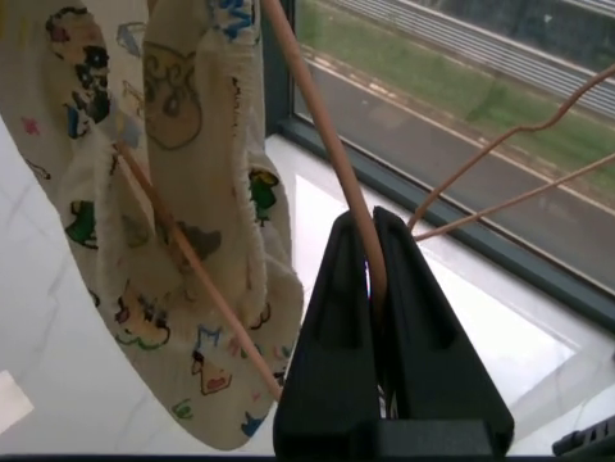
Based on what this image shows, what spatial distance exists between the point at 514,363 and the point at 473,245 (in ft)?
1.352

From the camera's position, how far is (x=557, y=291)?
49.59 inches

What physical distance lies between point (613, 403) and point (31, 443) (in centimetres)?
151.1

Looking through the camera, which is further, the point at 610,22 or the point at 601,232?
the point at 601,232

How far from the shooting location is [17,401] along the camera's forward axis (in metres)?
1.076

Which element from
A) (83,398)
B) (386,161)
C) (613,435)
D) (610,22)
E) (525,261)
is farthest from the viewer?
(386,161)

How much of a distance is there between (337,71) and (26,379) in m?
1.342

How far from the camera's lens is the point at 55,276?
4.326 ft

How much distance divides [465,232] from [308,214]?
21.79 inches

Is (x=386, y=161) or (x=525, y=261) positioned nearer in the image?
(x=525, y=261)

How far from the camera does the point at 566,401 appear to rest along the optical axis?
3.559 ft

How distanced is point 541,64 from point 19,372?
158.3 cm

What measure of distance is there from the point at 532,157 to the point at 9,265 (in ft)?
5.372

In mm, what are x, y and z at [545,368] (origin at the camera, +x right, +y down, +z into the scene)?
(688, 399, 1142)

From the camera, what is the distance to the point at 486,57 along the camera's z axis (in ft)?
3.627

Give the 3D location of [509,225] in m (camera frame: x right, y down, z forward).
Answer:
(0.688, -0.019, 1.359)

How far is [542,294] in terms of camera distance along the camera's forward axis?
1291 millimetres

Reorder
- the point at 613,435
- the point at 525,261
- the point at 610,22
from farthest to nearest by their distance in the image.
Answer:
1. the point at 525,261
2. the point at 610,22
3. the point at 613,435

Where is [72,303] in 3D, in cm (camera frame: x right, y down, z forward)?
(-69.8, 21.6, 126.3)

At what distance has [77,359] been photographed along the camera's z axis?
115.3cm

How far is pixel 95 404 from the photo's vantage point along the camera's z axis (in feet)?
3.538

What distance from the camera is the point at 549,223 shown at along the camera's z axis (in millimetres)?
1256

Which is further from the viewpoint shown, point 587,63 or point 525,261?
point 525,261
